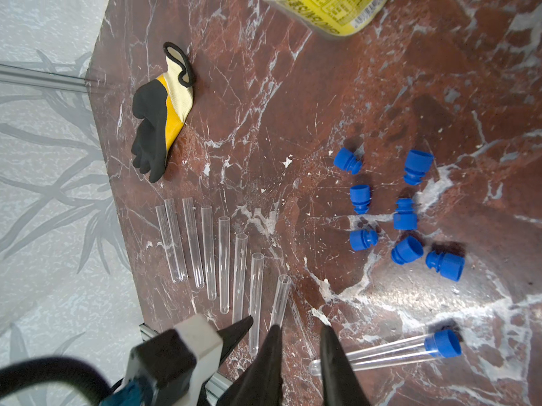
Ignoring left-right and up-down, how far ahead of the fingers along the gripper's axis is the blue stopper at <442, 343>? 4.1 centimeters from the fingertips.
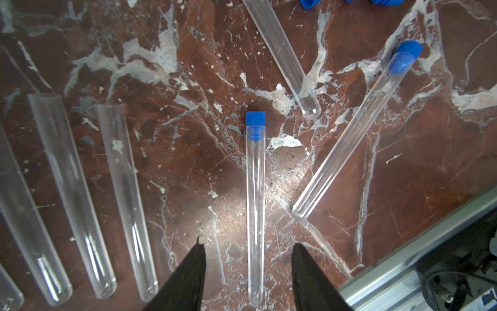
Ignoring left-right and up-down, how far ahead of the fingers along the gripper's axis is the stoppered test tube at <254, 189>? 6.1 centimeters from the fingertips.
